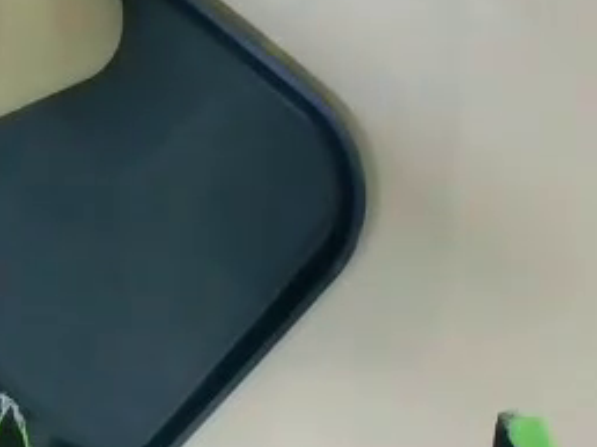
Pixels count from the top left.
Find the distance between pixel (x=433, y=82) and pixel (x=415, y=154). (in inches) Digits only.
1.3
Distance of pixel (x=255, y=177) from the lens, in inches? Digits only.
14.8
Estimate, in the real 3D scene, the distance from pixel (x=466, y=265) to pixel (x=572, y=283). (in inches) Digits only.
1.9
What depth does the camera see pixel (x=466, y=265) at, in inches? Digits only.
14.4
